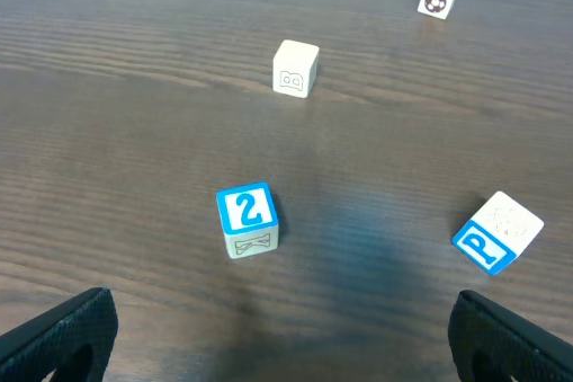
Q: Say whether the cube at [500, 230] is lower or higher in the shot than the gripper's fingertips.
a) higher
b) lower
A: a
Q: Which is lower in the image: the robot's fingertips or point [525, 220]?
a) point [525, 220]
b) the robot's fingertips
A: b
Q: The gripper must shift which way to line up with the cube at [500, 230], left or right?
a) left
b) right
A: b
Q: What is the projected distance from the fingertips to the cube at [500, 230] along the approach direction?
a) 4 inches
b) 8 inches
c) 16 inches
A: a
